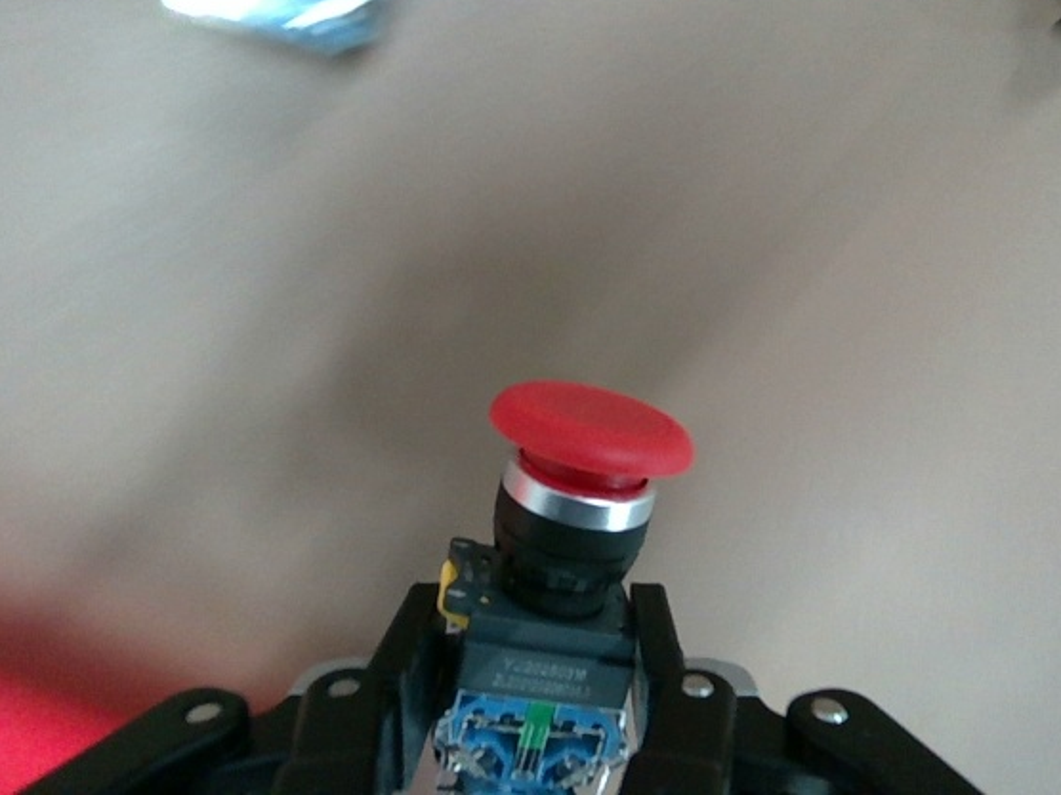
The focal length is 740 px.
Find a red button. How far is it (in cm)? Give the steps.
Pixel: (569, 428)
Edges: (491, 416), (691, 459)
Span in pixels = sqrt((691 - 491)^2 + (459 - 416)^2) = 205 px
Physical span: about 3.5 cm
Depth = focal length * physical span / span in pixels = 740 * 3.5 / 205 = 12.6 cm
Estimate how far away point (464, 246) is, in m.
0.20
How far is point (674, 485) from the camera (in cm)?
24.4
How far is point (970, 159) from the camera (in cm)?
24.3
